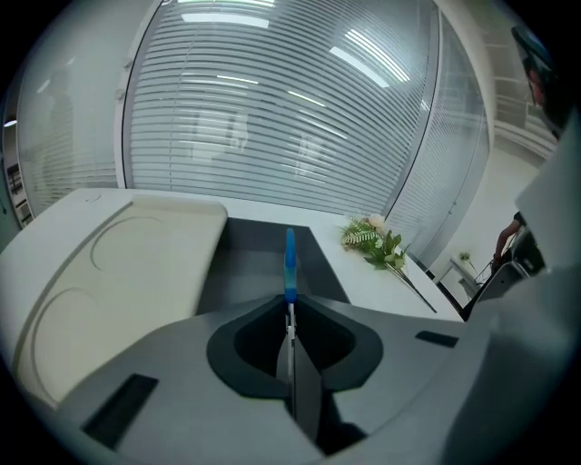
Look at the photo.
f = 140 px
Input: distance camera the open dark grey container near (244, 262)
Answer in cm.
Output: approximately 19.4 centimeters
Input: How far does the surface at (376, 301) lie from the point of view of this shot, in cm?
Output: approximately 20.7 centimeters
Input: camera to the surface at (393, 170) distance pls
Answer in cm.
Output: approximately 52.3 centimeters
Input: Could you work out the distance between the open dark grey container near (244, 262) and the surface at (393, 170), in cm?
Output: approximately 72.4 centimeters
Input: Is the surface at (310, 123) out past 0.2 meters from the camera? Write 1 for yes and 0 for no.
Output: 1
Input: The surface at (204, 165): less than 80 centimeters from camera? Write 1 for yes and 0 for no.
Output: 1
